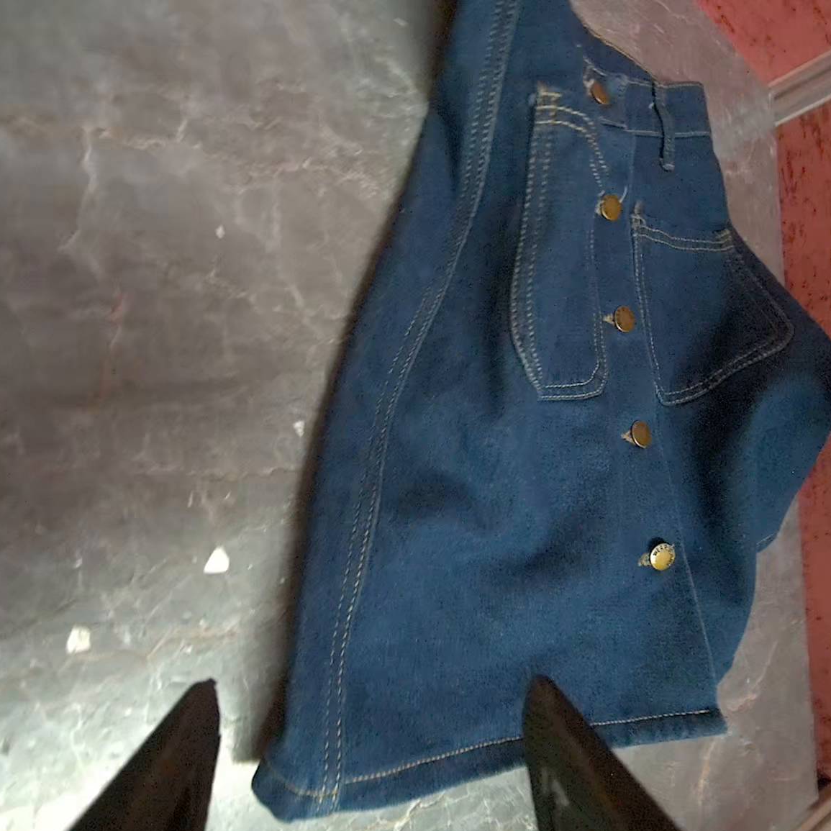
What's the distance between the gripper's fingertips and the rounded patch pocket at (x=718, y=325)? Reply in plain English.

Looks like 14.3in.

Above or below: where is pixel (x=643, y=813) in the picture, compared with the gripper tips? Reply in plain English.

Pixel (x=643, y=813) appears below the gripper tips in the picture.

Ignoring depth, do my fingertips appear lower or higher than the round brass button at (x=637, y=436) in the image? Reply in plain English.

In the image, the fingertips appear lower than the round brass button at (x=637, y=436).

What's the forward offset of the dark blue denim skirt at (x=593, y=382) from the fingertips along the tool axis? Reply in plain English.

Around 7.3in forward.

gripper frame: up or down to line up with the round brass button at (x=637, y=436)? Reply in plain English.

Move the gripper down.

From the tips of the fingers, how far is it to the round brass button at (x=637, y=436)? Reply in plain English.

About 9.8in from the round brass button at (x=637, y=436).

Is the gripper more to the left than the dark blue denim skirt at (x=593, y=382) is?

yes

